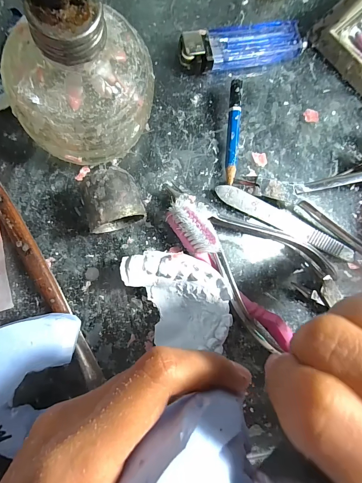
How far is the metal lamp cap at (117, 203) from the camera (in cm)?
15.9
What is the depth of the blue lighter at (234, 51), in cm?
18.8
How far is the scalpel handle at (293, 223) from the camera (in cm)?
18.4
